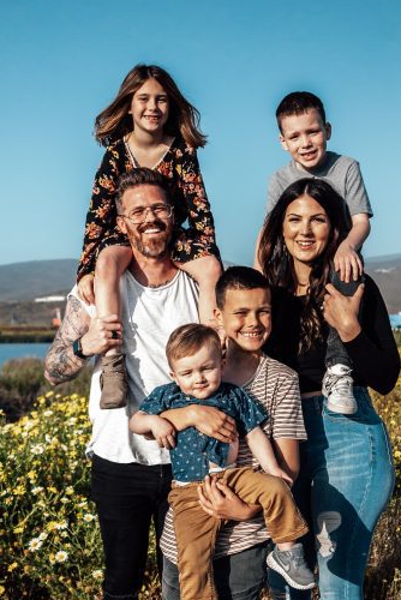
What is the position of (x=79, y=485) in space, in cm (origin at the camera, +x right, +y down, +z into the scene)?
(-79, 121, 540)

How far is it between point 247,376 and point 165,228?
0.67m

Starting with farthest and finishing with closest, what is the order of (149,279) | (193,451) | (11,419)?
(11,419) > (149,279) > (193,451)

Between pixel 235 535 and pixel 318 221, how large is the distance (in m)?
1.21

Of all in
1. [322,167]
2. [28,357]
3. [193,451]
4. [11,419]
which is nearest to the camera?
[193,451]

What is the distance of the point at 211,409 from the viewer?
2823 mm

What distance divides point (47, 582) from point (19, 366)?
74.2 ft

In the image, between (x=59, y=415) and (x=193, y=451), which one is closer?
(x=193, y=451)

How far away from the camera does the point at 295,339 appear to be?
3.28 metres

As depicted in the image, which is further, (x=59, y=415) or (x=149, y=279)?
(x=59, y=415)

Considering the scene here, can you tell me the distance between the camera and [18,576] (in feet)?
15.9

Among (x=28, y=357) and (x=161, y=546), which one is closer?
(x=161, y=546)

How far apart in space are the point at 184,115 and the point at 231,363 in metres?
1.33

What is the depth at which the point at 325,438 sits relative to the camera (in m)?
3.27

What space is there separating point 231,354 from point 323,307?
1.43 ft

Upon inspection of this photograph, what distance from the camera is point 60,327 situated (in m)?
3.62

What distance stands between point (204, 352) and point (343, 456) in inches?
32.1

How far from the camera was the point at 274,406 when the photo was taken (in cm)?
294

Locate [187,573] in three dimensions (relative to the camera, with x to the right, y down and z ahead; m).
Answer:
(-0.04, 0.93, 2.81)

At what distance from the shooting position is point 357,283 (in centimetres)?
321

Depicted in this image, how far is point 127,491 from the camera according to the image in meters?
3.27

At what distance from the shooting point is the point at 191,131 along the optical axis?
12.6 feet

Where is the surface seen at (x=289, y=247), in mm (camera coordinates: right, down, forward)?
(346, -201, 3319)
